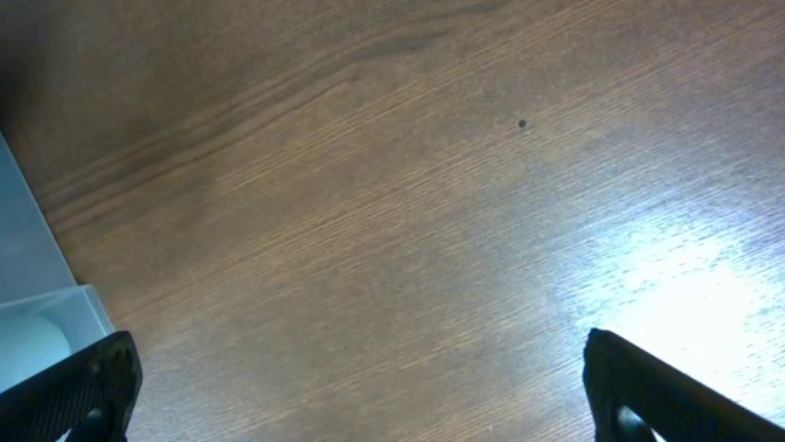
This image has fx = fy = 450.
Prompt: Fingertips: closer than 12 centimeters to the container at (7, 314)? Reply YES or NO.
Response: NO

